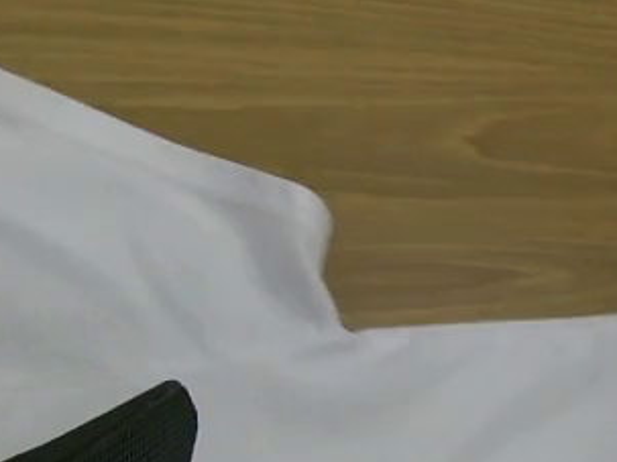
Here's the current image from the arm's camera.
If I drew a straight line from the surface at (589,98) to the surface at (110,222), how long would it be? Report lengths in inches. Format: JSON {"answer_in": 10.2}
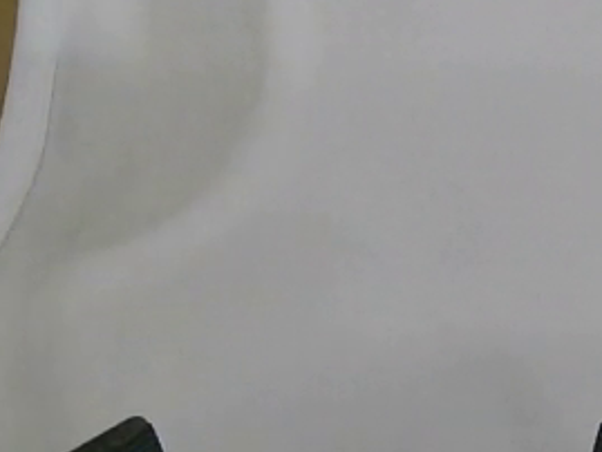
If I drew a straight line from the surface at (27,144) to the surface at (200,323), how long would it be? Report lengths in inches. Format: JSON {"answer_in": 2.9}
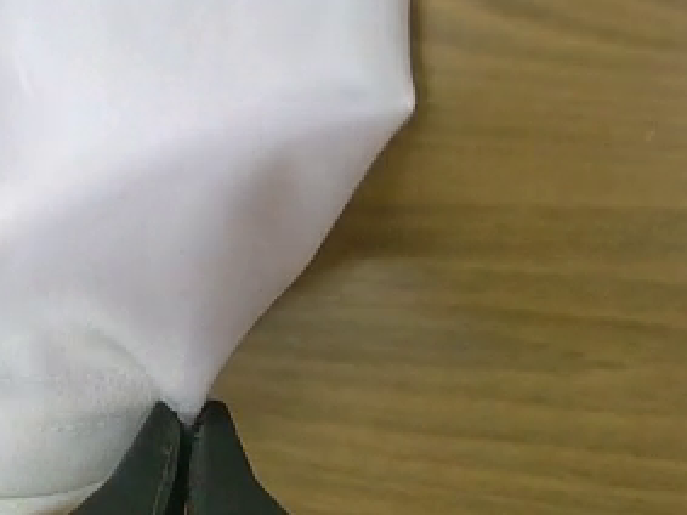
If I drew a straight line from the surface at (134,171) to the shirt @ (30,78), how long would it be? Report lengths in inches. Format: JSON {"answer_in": 1.2}
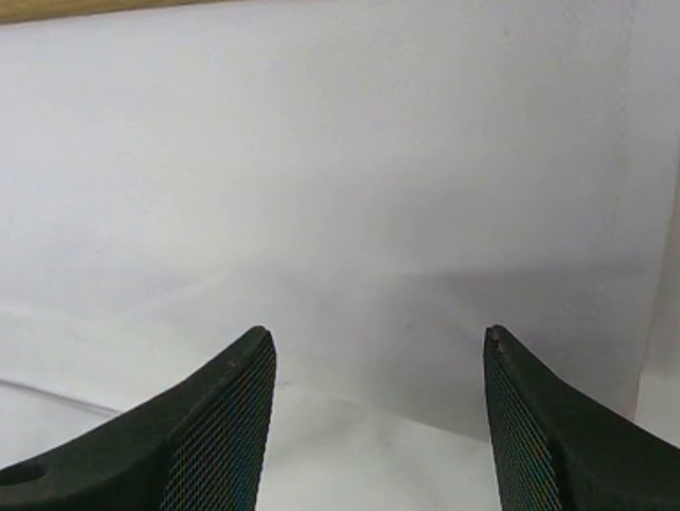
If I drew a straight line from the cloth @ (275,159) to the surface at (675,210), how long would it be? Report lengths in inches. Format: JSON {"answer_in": 4.0}
